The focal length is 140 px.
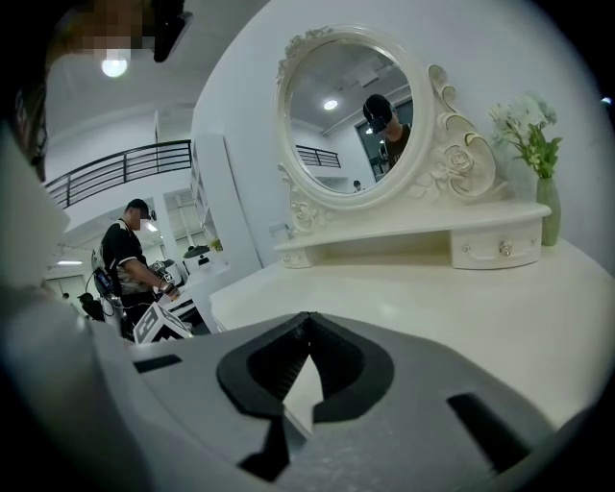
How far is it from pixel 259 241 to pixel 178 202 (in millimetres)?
3766

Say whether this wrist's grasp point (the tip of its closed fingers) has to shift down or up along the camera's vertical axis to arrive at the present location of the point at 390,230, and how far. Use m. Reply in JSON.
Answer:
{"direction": "up", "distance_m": 0.075}

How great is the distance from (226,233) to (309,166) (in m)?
0.838

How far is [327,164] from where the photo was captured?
1.513ft

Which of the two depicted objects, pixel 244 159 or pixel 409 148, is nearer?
pixel 409 148

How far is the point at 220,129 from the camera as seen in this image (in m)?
1.034

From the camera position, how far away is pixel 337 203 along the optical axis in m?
0.441

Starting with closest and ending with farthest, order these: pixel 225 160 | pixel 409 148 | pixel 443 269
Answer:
pixel 443 269 < pixel 409 148 < pixel 225 160

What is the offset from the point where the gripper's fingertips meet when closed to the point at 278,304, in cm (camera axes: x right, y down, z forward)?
(-6.3, 8.8, 19.9)

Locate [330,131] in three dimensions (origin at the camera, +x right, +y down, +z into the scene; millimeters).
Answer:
(68, -365, 408)

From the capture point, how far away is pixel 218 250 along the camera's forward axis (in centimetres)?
125.2

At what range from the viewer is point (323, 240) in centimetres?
39.2

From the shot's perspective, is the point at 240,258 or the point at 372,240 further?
the point at 240,258

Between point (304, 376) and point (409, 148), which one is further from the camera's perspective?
point (409, 148)

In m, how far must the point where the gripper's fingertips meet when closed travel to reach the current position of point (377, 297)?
0.172

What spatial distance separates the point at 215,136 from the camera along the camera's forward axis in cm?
96.8

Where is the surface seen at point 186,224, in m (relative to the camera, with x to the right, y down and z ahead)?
(-3.538, -0.493, 3.433)

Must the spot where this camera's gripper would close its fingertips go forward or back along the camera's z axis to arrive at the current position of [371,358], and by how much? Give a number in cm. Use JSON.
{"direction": "back", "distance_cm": 5.6}

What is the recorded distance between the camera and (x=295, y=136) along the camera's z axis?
508 mm

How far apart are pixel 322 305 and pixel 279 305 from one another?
104mm

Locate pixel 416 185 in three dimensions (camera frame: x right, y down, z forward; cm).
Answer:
(25.0, -13.0, 28.0)

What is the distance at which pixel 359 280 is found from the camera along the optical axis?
0.979 ft

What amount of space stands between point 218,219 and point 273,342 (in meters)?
1.153

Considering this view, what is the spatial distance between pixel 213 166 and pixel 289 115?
33.37 inches

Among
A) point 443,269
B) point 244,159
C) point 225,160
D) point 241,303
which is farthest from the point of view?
point 225,160

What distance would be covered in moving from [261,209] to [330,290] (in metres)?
0.740

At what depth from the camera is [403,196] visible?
1.013ft
